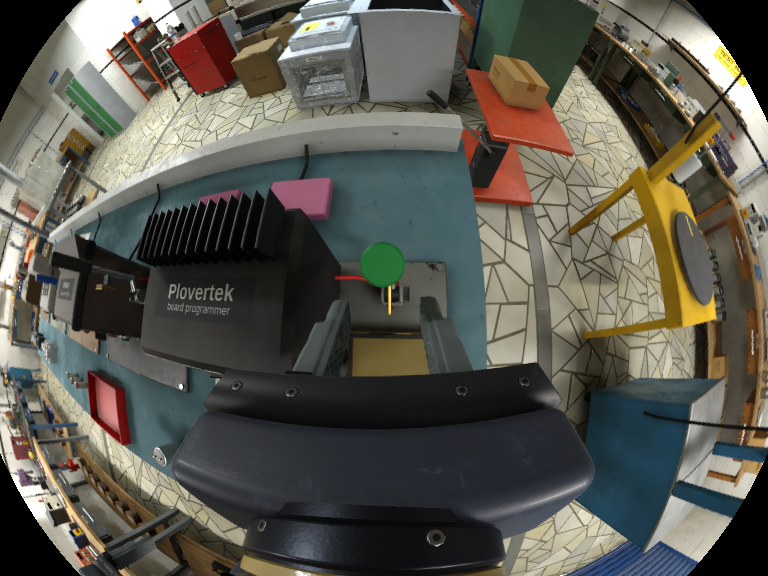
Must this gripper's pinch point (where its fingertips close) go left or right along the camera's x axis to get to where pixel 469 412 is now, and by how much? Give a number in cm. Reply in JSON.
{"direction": "right", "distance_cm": 2.2}

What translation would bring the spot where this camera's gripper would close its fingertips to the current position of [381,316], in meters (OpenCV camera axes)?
(-0.004, 0.027, 0.211)

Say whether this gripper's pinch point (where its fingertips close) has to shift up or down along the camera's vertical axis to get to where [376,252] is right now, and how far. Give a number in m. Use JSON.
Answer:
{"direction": "up", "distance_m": 0.032}

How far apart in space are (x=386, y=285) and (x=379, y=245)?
0.019 metres

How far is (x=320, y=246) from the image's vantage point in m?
0.277

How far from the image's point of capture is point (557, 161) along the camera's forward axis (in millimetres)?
1437

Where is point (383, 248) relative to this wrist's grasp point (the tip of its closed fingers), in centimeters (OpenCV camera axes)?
(-0.1, -3.4, -4.5)

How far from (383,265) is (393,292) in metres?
0.220

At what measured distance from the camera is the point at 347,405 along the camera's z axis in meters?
0.064

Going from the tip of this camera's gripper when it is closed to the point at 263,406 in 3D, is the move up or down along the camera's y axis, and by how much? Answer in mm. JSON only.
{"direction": "down", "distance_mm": 19}

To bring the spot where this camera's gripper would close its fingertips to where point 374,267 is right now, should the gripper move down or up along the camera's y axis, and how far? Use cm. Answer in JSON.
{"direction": "up", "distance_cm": 2.5}

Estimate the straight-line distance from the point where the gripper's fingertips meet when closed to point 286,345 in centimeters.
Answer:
9.4

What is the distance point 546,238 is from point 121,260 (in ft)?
6.053

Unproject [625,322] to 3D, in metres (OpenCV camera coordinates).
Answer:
(1.638, 0.234, 1.139)

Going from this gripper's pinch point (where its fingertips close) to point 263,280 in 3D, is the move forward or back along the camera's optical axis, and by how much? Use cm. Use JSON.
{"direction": "forward", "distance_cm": 4.3}

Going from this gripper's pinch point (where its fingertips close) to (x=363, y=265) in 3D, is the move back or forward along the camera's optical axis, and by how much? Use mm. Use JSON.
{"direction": "back", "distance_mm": 44}

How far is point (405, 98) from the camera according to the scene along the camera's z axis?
5.201ft

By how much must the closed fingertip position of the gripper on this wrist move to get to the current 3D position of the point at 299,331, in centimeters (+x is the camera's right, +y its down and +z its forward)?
(-7.7, 2.4, 5.3)

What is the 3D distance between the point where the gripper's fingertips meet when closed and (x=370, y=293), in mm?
221

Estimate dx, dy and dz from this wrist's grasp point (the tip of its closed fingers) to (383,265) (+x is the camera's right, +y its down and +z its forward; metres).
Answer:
(-0.001, -0.026, -0.044)
